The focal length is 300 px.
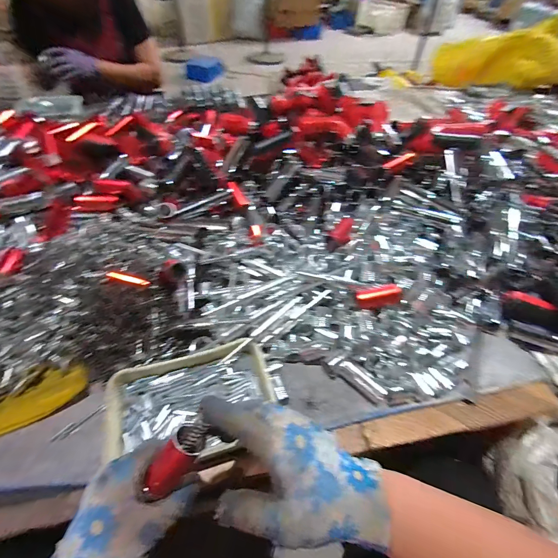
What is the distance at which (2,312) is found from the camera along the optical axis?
435 mm

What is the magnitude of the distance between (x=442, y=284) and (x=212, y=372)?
1.410ft

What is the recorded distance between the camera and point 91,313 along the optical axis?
0.463 metres

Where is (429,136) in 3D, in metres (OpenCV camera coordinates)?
(0.322, -0.306, 0.646)

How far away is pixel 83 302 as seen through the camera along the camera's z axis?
467 mm

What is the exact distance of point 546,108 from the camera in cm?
109.6

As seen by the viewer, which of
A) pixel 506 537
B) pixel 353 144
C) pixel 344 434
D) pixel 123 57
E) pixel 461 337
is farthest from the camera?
pixel 123 57

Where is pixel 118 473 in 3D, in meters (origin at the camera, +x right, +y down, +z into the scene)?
(-0.136, 0.165, 0.256)

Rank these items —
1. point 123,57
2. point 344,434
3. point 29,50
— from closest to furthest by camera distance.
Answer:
1. point 344,434
2. point 29,50
3. point 123,57

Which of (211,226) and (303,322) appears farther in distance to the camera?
(211,226)

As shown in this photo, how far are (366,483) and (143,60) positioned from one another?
1.498m

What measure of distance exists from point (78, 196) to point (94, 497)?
50.7cm

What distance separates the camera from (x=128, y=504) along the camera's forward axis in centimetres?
24.8

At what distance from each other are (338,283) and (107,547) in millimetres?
402

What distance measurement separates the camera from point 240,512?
215mm

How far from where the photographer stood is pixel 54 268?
1.556 ft

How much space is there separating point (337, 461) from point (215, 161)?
24.25 inches

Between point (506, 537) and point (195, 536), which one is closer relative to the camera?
point (506, 537)

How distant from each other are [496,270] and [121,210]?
706 mm

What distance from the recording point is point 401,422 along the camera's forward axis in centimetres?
42.1

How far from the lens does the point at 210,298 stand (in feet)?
1.579

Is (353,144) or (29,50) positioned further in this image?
(29,50)

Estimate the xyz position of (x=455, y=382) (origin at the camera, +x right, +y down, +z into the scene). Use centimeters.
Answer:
(26.3, 15.4, 44.9)
